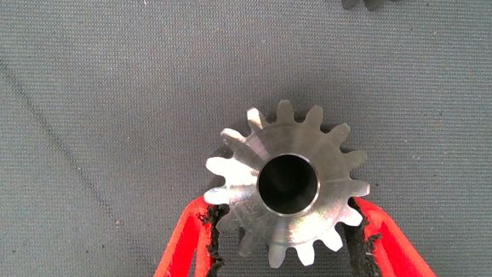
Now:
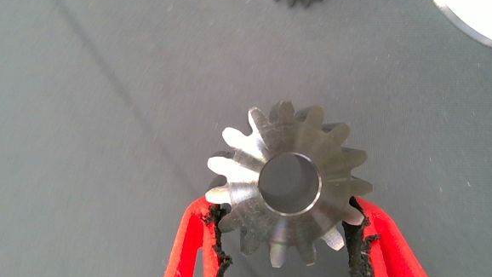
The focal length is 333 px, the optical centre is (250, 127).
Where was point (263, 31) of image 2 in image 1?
[301, 46]
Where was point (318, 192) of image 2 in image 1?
moved
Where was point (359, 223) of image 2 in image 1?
on the gripper
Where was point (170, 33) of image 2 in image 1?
[144, 44]
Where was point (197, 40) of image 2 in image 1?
[191, 57]
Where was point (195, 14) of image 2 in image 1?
[187, 13]
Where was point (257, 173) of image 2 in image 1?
moved
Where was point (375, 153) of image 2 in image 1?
[470, 246]
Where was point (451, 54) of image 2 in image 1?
out of view
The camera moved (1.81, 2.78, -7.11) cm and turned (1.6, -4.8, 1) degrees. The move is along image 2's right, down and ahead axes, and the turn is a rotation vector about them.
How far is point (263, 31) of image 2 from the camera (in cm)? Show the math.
Match in image 1: (301, 46)
Lens distortion: small
With the camera's turn undone = (301, 46) rotated by (-1.6, 4.8, -1) degrees = (328, 53)
Shift in x = 328 - 263 = 65 px
Pixels from centre = 328 - 250 = 78 px
Depth = (focal length · move right - pixels from centre · move ahead) / shift = (333 · 1.81 - 78 · (-7.11)) / 65 = (602.73 - (-554.58)) / 65 = 1157.31 / 65 = 17.8 cm
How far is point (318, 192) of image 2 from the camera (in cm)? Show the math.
Match in image 1: it moved, so can't triangulate
Depth ≈ 8.0 cm
